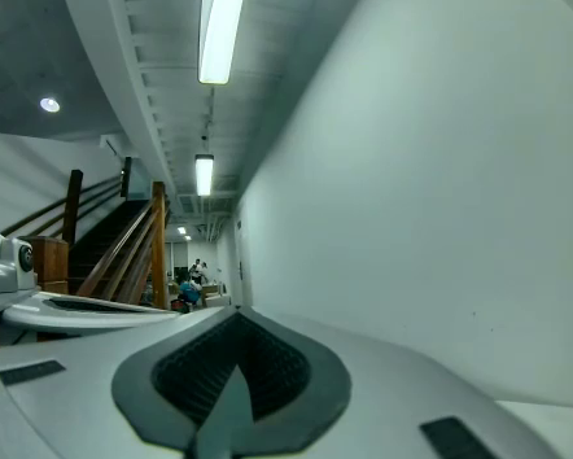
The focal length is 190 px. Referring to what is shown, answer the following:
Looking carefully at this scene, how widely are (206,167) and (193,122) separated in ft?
1.741

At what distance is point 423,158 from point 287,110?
1141 millimetres

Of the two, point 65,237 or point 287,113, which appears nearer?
point 287,113

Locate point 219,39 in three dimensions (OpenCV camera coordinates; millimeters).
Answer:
(-282, -933, 668)

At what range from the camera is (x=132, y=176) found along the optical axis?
435.3cm

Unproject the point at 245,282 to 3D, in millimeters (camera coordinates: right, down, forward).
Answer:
(-655, 878, 3148)

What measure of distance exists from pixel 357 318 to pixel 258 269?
1665 millimetres

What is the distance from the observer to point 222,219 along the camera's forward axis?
12.974 feet

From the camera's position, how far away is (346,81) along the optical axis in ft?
2.550

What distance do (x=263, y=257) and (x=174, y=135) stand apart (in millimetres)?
1707

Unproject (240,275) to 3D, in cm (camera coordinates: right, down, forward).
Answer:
(-83.7, 87.0, 354.3)

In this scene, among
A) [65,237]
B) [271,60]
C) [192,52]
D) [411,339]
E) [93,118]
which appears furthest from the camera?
[93,118]

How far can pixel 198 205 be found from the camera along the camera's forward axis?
3497 millimetres

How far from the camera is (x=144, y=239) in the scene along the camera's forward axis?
1784mm

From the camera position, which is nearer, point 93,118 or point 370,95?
point 370,95

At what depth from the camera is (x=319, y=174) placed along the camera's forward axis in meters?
1.105

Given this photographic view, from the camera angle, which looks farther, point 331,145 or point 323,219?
point 323,219

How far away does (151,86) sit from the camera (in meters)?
1.081

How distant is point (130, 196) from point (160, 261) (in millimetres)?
3526

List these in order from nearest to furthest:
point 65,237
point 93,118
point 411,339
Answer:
point 411,339 → point 65,237 → point 93,118

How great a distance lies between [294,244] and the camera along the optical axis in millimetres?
1460

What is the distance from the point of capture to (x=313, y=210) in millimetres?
1202

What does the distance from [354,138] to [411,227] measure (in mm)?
452
